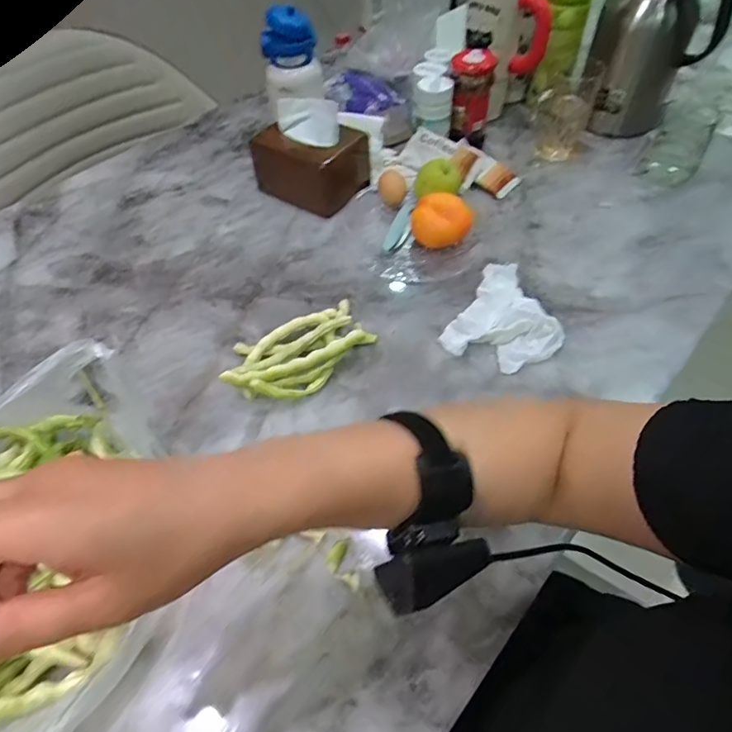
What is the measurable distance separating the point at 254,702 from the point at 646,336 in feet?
1.761

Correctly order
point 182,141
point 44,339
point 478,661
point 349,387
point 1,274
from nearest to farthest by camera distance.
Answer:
1. point 478,661
2. point 349,387
3. point 44,339
4. point 1,274
5. point 182,141

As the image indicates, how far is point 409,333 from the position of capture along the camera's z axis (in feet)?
1.935

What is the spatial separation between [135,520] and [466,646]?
0.294m

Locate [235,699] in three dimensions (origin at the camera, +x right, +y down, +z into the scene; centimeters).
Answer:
(-9.6, 24.6, 37.2)

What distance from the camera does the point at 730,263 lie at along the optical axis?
677mm

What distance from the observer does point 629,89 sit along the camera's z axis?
2.553 ft

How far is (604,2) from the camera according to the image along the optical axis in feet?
2.347

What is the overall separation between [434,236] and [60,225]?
54.8 centimetres

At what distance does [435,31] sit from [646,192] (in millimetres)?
444

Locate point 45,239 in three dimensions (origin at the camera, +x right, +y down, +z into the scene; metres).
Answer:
(-0.459, -0.182, 0.713)

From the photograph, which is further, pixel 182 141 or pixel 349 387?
pixel 182 141

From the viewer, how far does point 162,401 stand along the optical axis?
547 mm

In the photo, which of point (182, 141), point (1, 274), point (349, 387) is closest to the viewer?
point (349, 387)

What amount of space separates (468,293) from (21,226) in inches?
25.88

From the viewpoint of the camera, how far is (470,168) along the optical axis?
0.749 meters

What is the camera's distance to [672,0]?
641 millimetres

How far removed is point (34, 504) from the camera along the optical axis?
19.6 cm

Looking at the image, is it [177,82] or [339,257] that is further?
[177,82]

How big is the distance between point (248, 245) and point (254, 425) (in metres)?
0.296

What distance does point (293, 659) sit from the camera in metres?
0.385

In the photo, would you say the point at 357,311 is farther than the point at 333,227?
No

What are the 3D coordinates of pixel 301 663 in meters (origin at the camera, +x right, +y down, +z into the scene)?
(-0.049, 0.226, 0.384)
